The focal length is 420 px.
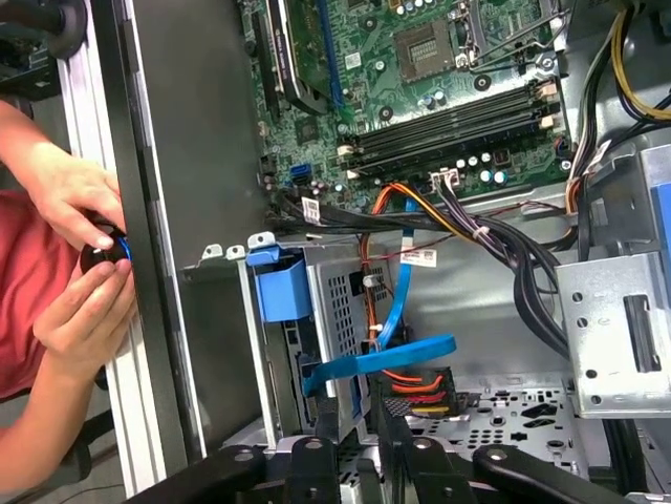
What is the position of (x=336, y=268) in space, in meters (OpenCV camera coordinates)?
(0.002, 0.007, 0.254)

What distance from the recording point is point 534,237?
0.308 metres

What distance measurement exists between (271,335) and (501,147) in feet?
0.689

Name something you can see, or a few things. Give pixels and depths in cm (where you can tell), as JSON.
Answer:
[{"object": "bright blue bracket", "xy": [281, 285], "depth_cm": 22.1}, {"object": "blue cable", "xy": [384, 358]}]

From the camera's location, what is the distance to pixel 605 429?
0.179 meters

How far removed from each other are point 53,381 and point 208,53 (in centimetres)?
42.1

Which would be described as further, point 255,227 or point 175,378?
point 255,227

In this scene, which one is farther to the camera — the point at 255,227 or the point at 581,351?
the point at 255,227

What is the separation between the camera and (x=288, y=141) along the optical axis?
14.72 inches

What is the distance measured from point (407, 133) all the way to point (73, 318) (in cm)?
37.2

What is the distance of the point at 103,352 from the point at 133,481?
0.176 metres

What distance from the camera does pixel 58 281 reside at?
674mm

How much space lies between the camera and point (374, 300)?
0.296 m

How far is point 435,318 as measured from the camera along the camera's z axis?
34.6 cm

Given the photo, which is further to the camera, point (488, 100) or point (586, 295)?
point (488, 100)

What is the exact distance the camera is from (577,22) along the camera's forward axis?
10.39 inches

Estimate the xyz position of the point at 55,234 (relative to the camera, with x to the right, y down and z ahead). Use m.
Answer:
(-0.465, -0.037, 0.690)

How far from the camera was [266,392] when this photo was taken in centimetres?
23.1
